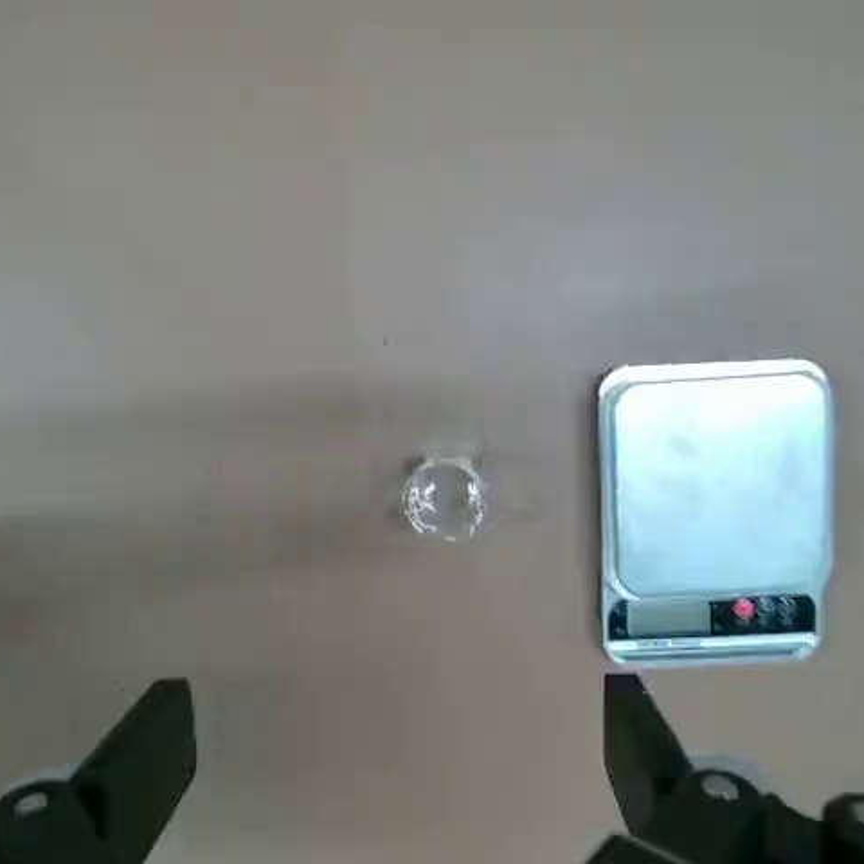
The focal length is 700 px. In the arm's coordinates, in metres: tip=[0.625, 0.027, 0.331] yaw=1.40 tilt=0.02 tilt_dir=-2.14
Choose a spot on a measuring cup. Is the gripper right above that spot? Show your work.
Measuring cup: at (445, 499)
Spot straight below the gripper: (440, 464)
Gap right in the picture: about 0.003 m
Gap up in the picture: about -0.025 m
Picture right, in the arm's axes = (cos(yaw), sin(yaw)) = (cos(1.40), sin(1.40)) = (0.170, 0.985)
Picture up, in the arm's axes = (-sin(yaw), cos(yaw)) = (-0.985, 0.170)
Move = gap right * picture right + gap up * picture up = 0.003 * (0.170, 0.985) + (-0.025) * (-0.985, 0.170) = (0.025, -0.001) m
Target = tip + move = (0.625, 0.027) + (0.025, -0.001) = (0.650, 0.026) m
Distance to move = sqrt(0.025^2 + (-0.001)^2) = 0.025 m
Lined up (within 0.02 m)? 0.025 >= 0.02, so no
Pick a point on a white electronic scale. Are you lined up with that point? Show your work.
White electronic scale: at (715, 510)
Spot straight below the gripper: (440, 464)
Gap right in the picture: about 0.176 m
Gap up in the picture: about -0.024 m
Picture right, in the arm's axes = (cos(yaw), sin(yaw)) = (cos(1.40), sin(1.40)) = (0.170, 0.985)
Picture up, in the arm's axes = (-sin(yaw), cos(yaw)) = (-0.985, 0.170)
Move = gap right * picture right + gap up * picture up = 0.176 * (0.170, 0.985) + (-0.024) * (-0.985, 0.170) = (0.054, 0.169) m
Target = tip + move = (0.625, 0.027) + (0.054, 0.169) = (0.679, 0.196) m
Distance to move = sqrt(0.054^2 + 0.169^2) = 0.177 m
Lined up (within 0.02 m)? 0.177 >= 0.02, so no
